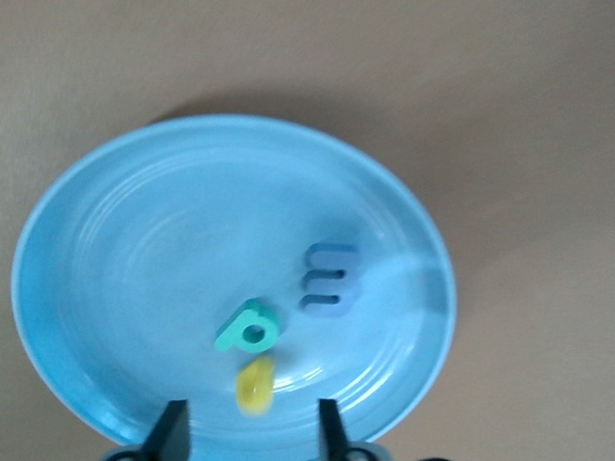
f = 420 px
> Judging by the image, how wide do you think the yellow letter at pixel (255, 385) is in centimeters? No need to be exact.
Approximately 2 cm.
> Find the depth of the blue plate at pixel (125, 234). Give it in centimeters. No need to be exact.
Approximately 19 cm.
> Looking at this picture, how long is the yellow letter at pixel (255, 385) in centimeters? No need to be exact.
Approximately 3 cm.
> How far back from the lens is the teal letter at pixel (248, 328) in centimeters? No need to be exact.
Approximately 21 cm.
